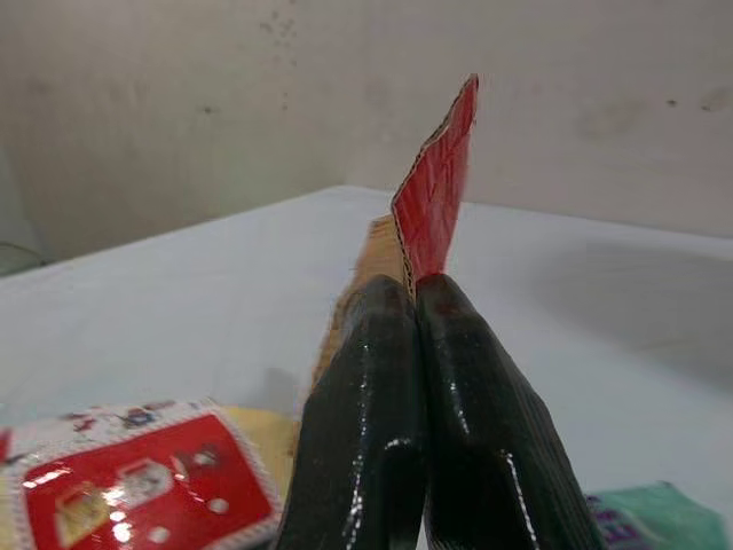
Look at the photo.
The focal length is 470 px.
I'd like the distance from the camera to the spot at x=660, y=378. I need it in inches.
Around 11.7 inches

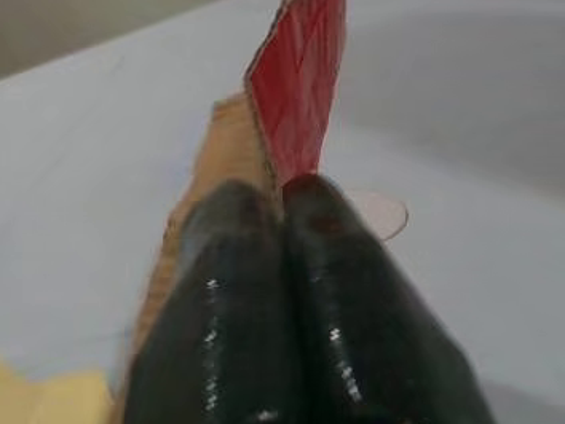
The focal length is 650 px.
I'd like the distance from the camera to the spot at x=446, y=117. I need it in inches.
Around 15.7 inches

